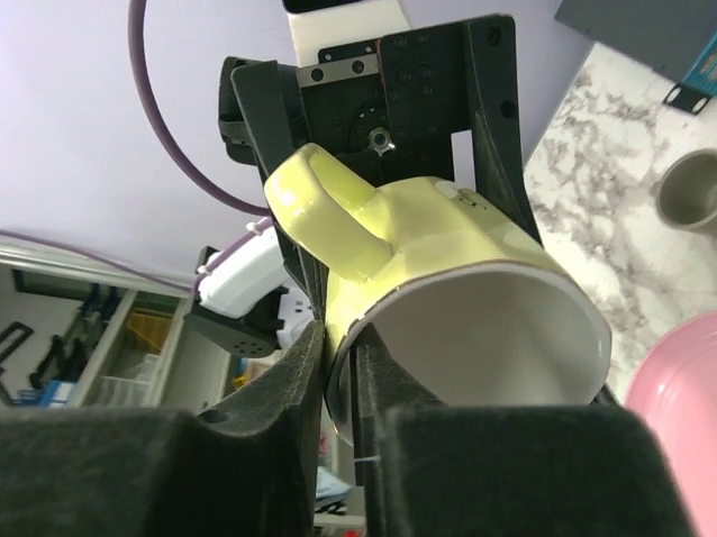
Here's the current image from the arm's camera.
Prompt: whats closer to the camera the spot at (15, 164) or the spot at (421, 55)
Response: the spot at (421, 55)

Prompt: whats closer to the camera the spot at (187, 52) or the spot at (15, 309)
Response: the spot at (187, 52)

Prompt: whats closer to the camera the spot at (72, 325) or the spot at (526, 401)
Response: the spot at (526, 401)

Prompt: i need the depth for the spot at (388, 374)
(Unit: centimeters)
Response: ~9.5 cm

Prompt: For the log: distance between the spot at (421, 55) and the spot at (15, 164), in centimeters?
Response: ~76.2 cm

